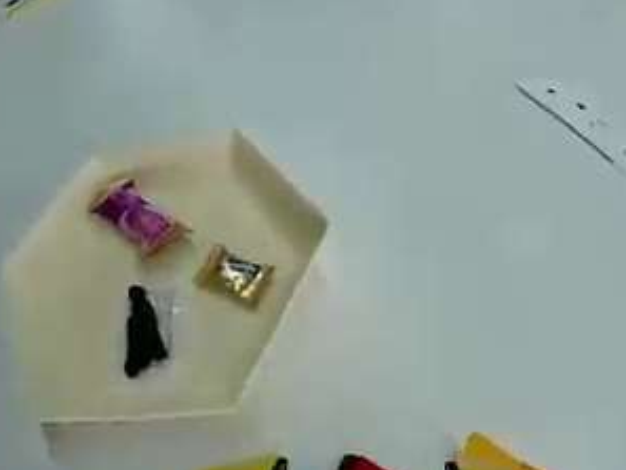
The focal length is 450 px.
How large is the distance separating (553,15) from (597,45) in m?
0.085

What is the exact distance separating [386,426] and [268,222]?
144 millimetres

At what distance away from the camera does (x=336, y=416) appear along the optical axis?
0.695 ft

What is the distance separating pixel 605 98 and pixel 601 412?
0.340 meters

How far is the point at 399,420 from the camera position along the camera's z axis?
20.8 centimetres

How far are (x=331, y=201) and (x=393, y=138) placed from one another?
82 mm

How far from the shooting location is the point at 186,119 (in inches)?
14.75

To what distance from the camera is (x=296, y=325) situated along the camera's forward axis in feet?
0.808

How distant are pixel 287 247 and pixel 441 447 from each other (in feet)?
0.473

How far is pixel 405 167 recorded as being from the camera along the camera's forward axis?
319mm

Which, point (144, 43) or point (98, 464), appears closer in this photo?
point (98, 464)

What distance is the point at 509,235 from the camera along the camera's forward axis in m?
0.275

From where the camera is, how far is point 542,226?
278 millimetres

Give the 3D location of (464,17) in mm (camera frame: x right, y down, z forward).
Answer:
(179, -275, 485)

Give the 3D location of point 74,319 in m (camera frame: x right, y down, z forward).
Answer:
(-0.154, 0.050, 0.253)

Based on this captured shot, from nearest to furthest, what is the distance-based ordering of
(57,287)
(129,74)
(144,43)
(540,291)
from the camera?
(540,291) < (57,287) < (129,74) < (144,43)

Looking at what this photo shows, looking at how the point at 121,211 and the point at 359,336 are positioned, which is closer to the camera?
the point at 359,336

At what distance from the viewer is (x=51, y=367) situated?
235 millimetres

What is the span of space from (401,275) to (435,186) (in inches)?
3.15

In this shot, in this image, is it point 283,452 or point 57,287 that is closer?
point 283,452

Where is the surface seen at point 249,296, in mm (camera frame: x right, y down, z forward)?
(-36, 34, 249)

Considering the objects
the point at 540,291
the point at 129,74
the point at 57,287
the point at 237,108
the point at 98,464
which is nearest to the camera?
the point at 98,464

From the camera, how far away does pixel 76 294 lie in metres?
0.264
